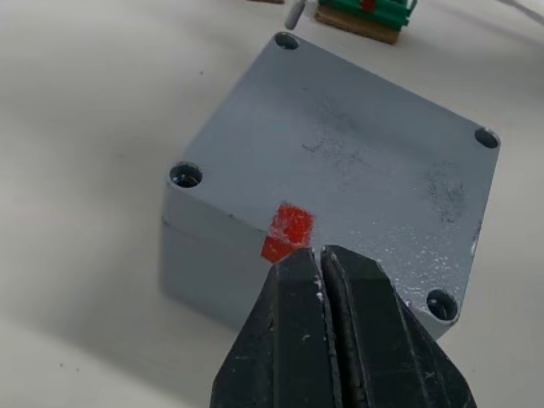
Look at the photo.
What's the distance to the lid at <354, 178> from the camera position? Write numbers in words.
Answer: Fourteen centimetres.
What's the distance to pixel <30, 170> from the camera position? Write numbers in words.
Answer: Eighteen centimetres.
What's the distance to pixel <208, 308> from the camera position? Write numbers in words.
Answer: Sixteen centimetres.
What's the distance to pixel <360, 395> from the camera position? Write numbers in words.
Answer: Six centimetres.
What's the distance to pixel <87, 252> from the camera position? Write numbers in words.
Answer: Seventeen centimetres.
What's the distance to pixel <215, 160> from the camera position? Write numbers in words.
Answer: Fourteen centimetres.
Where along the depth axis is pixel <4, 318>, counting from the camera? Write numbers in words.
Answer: Fifteen centimetres.
